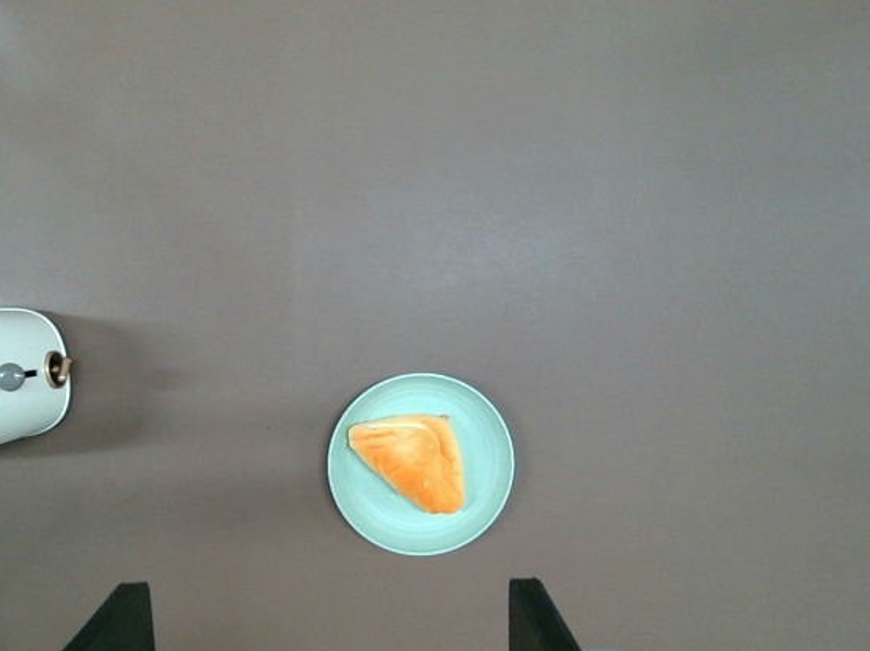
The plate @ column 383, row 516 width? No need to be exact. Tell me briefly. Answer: The true width of the plate @ column 383, row 516 is 20cm.
